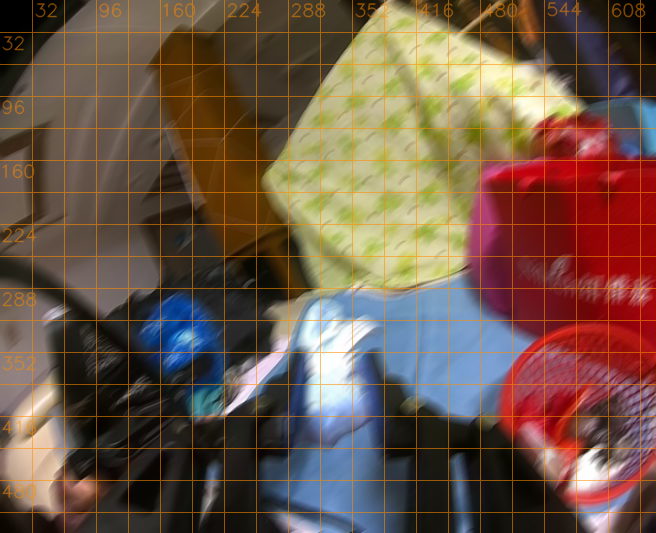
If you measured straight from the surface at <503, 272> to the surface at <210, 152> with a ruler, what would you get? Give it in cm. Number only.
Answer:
146.6
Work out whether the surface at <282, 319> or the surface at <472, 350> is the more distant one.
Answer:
surface at <282, 319>
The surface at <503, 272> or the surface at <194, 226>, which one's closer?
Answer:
surface at <503, 272>
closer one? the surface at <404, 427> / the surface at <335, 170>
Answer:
surface at <404, 427>
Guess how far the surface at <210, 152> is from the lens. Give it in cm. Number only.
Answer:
114.9
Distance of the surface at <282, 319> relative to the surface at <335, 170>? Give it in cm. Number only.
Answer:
77.3
